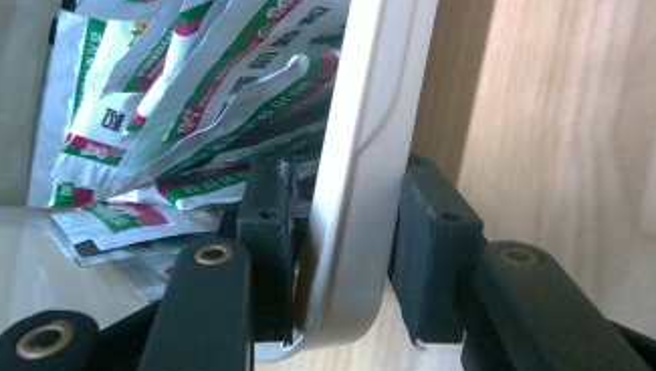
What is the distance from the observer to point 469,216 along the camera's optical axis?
0.076 meters

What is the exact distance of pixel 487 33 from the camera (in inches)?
5.03

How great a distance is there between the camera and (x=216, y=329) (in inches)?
2.21

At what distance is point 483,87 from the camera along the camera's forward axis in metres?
0.127

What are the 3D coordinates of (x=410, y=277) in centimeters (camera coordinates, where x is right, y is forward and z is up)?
(1.5, 8.5, -1.7)

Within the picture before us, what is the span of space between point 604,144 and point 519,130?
20mm

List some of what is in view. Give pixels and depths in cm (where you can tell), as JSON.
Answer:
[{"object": "white tray", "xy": [366, 134], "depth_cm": 8.7}, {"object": "sachets", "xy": [216, 95]}]

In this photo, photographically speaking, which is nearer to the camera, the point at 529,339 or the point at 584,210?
the point at 529,339

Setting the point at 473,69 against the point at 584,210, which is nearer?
the point at 584,210

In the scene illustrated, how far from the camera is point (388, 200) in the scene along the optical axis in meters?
0.091

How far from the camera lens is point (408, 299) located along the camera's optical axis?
8.5 centimetres

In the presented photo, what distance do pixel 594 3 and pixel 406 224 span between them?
73 millimetres

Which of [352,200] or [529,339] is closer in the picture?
[529,339]

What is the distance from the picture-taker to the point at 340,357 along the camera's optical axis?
15.5 centimetres

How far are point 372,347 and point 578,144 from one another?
0.281 feet

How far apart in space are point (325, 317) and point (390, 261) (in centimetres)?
1.9

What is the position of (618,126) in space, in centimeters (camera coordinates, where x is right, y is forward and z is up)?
(6.5, 10.1, 1.3)

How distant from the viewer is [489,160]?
122 millimetres
